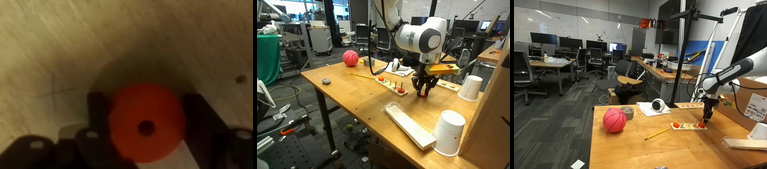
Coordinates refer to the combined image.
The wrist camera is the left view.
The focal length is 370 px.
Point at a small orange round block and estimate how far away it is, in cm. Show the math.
Position in the image: (146, 151)
Edge pixels: (143, 83), (151, 162)
Size in the image = sqrt((151 - 143)**2 + (162 - 83)**2) = 79 px
True size ~ 3.4 cm
Depth = focal length * true size / size in the image = 370 * 3.4 / 79 = 15.9 cm
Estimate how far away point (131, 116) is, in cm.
15.5
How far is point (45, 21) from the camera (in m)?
0.158
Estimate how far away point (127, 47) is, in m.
0.161
